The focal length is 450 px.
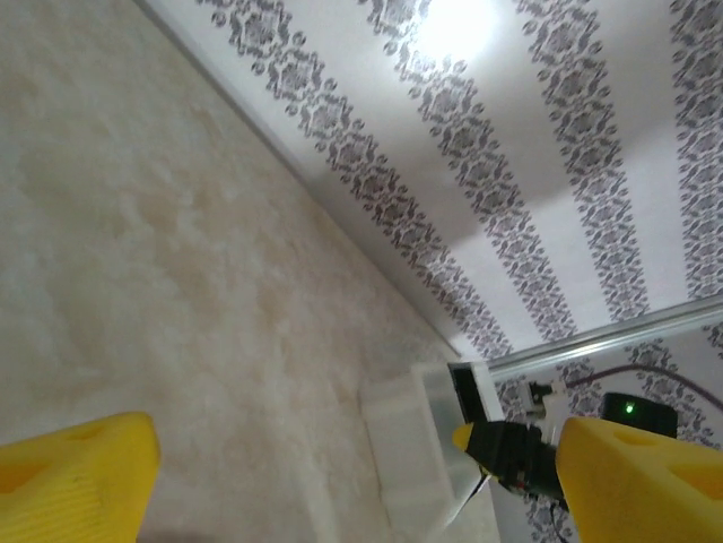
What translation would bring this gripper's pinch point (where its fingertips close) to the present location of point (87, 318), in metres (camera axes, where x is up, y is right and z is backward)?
(0.009, -0.157, -0.164)

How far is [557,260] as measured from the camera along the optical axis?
2.446ft

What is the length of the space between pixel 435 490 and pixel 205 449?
0.25 meters

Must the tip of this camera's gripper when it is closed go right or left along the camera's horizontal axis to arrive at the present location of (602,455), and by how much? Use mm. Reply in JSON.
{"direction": "right", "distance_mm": 44}

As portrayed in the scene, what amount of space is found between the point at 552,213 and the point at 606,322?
363 mm

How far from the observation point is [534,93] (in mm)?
515

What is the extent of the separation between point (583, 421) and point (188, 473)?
0.858 feet

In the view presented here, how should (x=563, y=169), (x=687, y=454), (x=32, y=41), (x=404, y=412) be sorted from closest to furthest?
(x=687, y=454) < (x=32, y=41) < (x=404, y=412) < (x=563, y=169)

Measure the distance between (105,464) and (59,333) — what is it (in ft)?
0.66

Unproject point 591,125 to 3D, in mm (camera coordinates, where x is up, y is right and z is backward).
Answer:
(187, 296, -549)

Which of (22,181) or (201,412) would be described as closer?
(22,181)

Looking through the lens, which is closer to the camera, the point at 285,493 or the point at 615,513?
the point at 615,513

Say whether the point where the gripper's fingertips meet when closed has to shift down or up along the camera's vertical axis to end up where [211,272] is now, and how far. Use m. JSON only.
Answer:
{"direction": "up", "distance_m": 0.037}

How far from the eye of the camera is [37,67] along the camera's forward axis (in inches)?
11.37

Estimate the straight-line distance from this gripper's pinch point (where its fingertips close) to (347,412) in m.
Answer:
0.39

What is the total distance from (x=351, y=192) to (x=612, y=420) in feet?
1.35

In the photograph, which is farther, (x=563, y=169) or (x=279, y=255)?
(x=563, y=169)

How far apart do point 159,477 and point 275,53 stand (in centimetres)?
41.5

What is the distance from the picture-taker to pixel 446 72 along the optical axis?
0.49 metres

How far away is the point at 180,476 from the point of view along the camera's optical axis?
0.894 feet

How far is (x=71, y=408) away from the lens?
23.2 cm

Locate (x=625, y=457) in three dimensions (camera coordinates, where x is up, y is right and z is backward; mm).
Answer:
(-30, 45, -72)

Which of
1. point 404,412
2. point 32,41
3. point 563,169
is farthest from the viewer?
point 563,169

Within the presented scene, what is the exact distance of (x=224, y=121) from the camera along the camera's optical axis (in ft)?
1.53

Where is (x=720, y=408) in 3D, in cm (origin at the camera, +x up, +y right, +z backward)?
(-22.6, 62.0, -74.4)

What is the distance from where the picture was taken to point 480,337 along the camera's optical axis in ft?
3.02

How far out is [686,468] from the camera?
0.07m
